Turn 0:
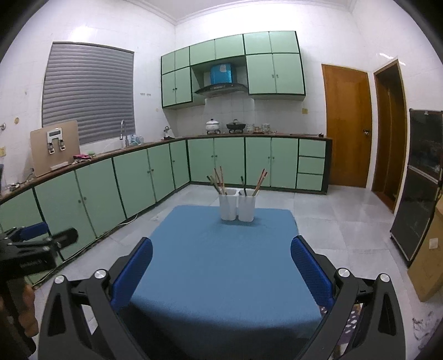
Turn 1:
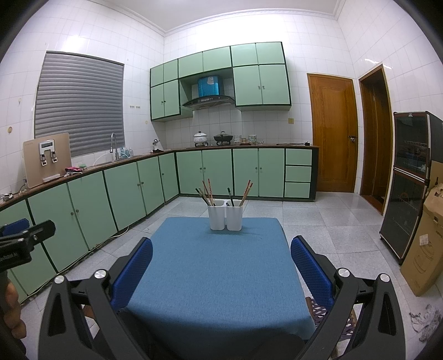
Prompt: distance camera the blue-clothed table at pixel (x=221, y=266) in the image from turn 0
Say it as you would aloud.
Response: Forty-eight centimetres

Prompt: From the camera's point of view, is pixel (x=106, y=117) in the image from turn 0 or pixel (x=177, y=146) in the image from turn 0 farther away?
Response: Pixel (x=177, y=146) in the image from turn 0

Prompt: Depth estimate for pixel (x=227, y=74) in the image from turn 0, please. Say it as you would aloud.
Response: Two hundred twenty-three centimetres

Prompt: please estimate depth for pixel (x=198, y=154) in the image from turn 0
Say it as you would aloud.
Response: Two hundred sixty-two centimetres

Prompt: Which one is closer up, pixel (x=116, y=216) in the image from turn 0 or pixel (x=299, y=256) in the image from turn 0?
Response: Pixel (x=299, y=256) in the image from turn 0

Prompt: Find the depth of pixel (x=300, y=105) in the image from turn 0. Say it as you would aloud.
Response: Two hundred twenty-five centimetres

